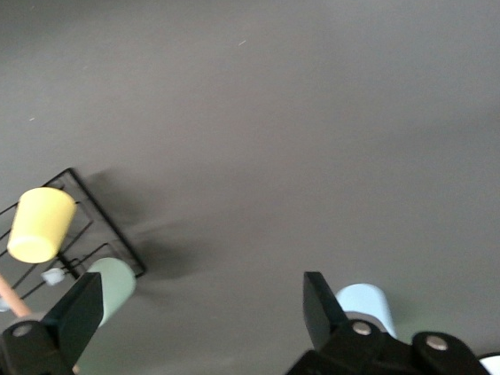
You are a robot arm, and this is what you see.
How far off is the yellow cup from whoever took this picture? Use mm. Reply in plain English.
The distance between the lens and the yellow cup is 458 mm.
What is the longest measurement of the yellow cup? Use mm. Reply in plain English.
Measured along its longest side, the yellow cup is about 103 mm.
